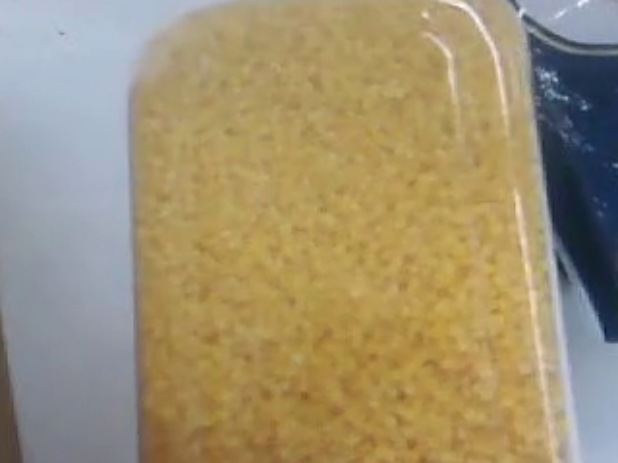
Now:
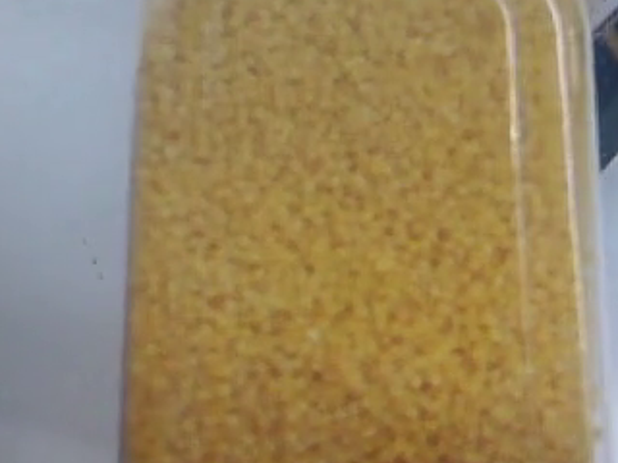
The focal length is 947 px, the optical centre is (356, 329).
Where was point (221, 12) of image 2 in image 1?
moved
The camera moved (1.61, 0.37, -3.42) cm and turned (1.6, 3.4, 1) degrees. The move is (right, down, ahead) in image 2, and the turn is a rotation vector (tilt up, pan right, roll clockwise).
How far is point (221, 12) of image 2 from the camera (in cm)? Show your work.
In image 1: it moved, so can't triangulate
Depth ≈ 10.5 cm
